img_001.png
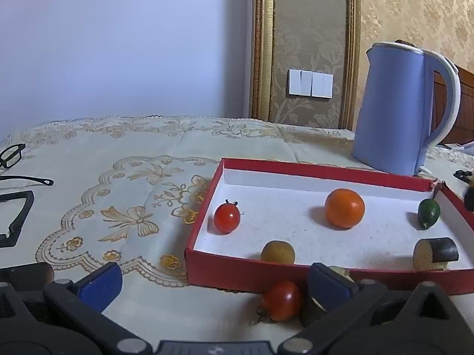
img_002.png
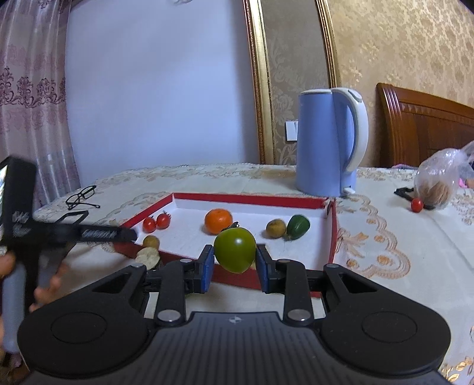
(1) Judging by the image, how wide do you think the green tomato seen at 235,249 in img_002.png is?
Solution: 29 millimeters
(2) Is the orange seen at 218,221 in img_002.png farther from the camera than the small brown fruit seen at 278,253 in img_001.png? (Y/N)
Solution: Y
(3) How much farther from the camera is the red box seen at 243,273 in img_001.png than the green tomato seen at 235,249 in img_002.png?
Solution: 55 millimeters
